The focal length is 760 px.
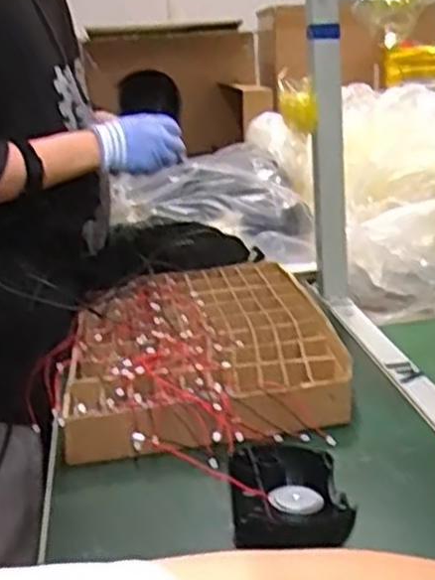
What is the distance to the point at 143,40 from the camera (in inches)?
89.52

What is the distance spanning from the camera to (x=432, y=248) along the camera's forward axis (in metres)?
1.192

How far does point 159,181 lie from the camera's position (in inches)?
59.71

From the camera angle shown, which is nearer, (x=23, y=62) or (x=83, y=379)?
(x=83, y=379)

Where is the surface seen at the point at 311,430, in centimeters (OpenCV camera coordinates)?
(10.1, 15.0, 82.4)

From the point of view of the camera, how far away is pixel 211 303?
1.093 m

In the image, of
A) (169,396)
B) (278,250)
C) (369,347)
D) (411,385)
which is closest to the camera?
(169,396)

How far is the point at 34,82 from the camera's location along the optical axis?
98.4 centimetres

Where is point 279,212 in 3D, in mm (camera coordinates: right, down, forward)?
(114, -142, 1384)

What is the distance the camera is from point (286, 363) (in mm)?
873

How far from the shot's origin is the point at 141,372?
33.38 inches

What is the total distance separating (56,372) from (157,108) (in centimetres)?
38.2

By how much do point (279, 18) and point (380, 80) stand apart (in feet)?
1.351

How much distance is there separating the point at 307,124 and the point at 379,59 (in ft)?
3.745

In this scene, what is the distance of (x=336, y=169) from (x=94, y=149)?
1.209 ft

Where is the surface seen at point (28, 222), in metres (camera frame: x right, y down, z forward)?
(-0.252, -0.091, 1.044)

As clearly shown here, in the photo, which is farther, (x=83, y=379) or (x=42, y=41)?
(x=42, y=41)

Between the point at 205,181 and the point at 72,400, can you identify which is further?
the point at 205,181

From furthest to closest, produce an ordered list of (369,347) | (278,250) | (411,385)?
1. (278,250)
2. (369,347)
3. (411,385)

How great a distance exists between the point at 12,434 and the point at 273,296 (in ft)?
1.349

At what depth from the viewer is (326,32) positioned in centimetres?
105.6

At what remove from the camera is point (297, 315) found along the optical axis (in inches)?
39.56

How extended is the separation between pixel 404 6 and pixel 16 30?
0.456m
